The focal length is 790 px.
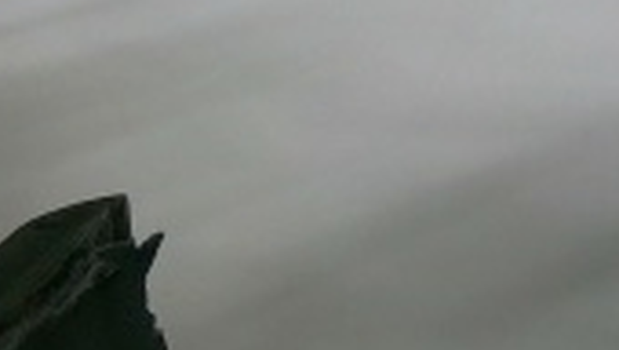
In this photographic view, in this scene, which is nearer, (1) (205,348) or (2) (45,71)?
(1) (205,348)

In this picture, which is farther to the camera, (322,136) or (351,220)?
(322,136)

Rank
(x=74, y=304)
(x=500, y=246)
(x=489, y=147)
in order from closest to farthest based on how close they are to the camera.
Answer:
(x=74, y=304) < (x=500, y=246) < (x=489, y=147)

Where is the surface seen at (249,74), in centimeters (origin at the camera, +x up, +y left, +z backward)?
(4.3, 2.5, -35.0)

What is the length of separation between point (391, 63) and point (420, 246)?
0.124 metres

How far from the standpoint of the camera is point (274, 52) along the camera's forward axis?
14.32 inches

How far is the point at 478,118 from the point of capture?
313 millimetres

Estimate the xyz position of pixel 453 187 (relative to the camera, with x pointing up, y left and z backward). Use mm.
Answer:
(-5, -51, -277)

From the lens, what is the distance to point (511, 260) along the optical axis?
9.63 inches

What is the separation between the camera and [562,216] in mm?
261

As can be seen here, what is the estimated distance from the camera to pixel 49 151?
1.007ft

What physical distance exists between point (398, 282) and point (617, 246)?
0.073 metres

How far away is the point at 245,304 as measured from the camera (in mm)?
235

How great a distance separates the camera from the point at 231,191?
282 mm

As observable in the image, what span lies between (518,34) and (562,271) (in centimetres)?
16.3

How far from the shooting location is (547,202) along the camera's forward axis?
0.267 m

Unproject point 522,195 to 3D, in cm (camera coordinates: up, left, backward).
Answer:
(-0.7, -7.5, -27.1)

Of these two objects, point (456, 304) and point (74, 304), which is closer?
point (74, 304)

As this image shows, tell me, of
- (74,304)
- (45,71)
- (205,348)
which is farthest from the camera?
(45,71)

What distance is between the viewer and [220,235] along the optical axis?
0.262 m

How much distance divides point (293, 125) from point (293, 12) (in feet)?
0.344

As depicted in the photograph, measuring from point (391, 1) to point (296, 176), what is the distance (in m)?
0.155

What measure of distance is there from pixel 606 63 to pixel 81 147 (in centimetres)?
22.5
